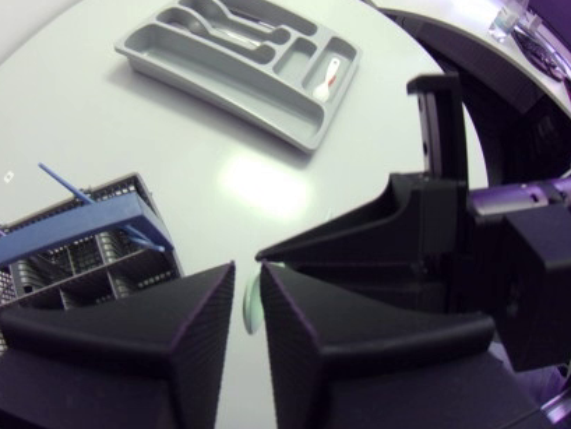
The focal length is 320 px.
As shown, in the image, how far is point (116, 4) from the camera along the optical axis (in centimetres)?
50.9

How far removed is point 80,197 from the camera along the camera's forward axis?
0.240 m

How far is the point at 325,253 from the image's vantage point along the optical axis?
13.4 centimetres

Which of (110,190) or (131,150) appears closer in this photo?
(110,190)

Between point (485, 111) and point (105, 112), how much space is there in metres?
2.256

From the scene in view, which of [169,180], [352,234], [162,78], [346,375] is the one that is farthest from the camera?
[162,78]

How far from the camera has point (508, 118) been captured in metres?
1.871

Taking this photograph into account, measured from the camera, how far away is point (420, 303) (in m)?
0.130

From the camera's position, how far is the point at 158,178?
0.394 meters

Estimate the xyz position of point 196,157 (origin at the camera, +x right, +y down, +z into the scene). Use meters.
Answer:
(-0.122, -0.078, 0.417)

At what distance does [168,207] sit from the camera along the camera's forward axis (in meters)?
0.383

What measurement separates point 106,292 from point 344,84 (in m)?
0.466

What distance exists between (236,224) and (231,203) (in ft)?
0.097

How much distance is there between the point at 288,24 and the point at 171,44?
0.779ft

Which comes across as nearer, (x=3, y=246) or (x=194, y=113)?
(x=3, y=246)

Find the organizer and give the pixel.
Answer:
(221,90)

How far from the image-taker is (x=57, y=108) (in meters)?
0.394

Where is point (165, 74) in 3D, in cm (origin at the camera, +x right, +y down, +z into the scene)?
(-18.1, -21.3, 42.5)
